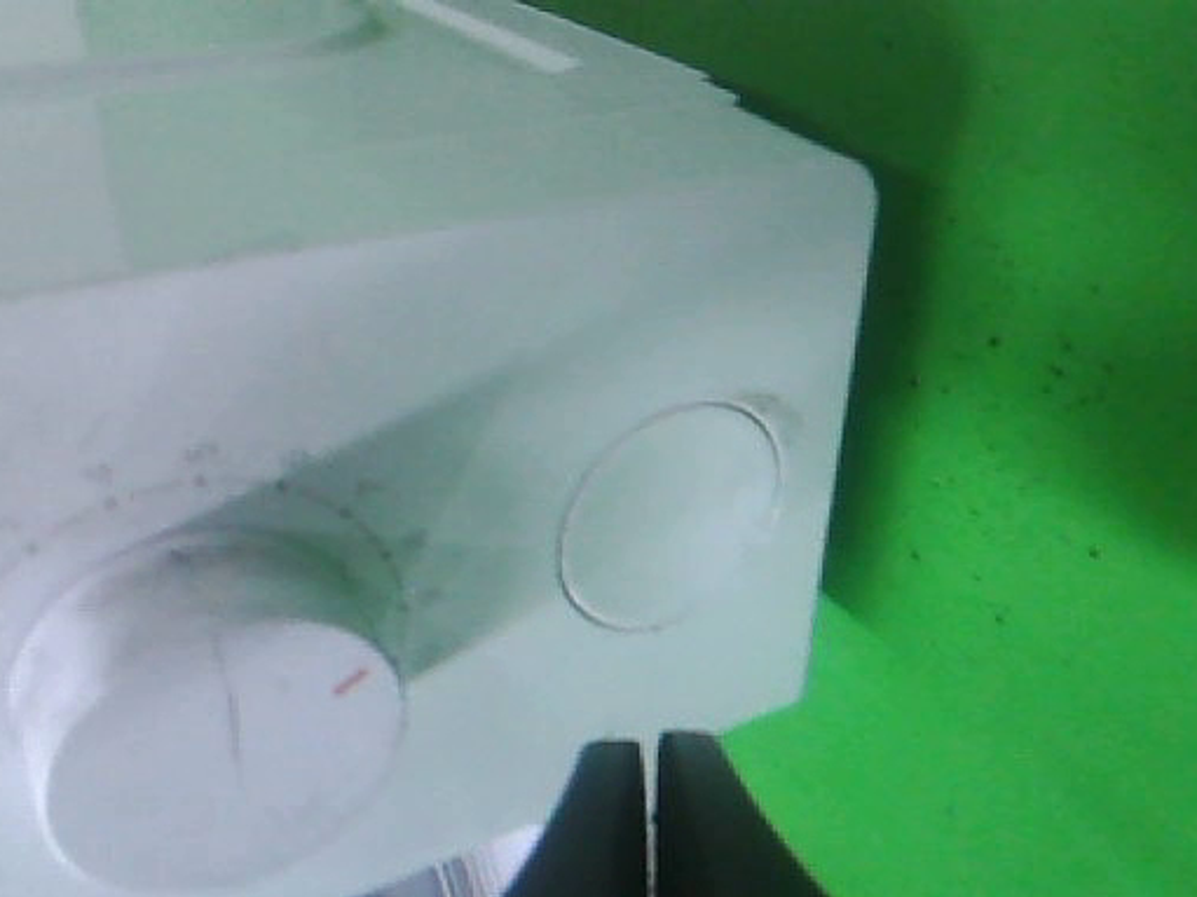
Judging by the image, how wide do you think the flatter round dial is?
Answer:
about 1.3 inches
Length of the straight line joining the red-marked knob @ (200, 703) and the flatter round dial @ (666, 518)?
Answer:
about 2.4 inches
Guess how far the flatter round dial is from the lens.
Answer:
about 5.8 inches
Depth to the red-marked knob, please.
Answer:
about 4.4 inches
